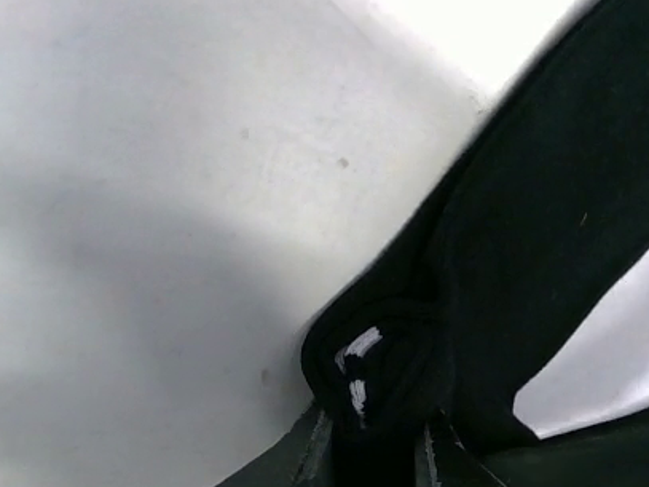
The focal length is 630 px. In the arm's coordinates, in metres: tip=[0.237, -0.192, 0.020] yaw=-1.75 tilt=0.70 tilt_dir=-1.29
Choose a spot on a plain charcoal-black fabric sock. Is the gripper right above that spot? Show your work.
Plain charcoal-black fabric sock: pixel (616, 125)
Spot straight below the gripper: (381, 410)
Gap right in the image ≈ 0.083 m
Gap up in the image ≈ 0.052 m
Image right, in the arm's axes = (cos(yaw), sin(yaw)) = (cos(-1.75), sin(-1.75)) = (-0.178, -0.984)
Image up, in the arm's axes = (-sin(yaw), cos(yaw)) = (0.984, -0.178)
Move = gap right × image right + gap up × image up = 0.083 × (-0.178, -0.984) + 0.052 × (0.984, -0.178) = (0.036, -0.091) m
Target = tip + move = (0.237, -0.192) + (0.036, -0.091) = (0.273, -0.283) m
Length of the move = √(0.036² + (-0.091)²) = 0.098 m
Lined up (within 0.02 m)? 0.098 ≥ 0.02, so no
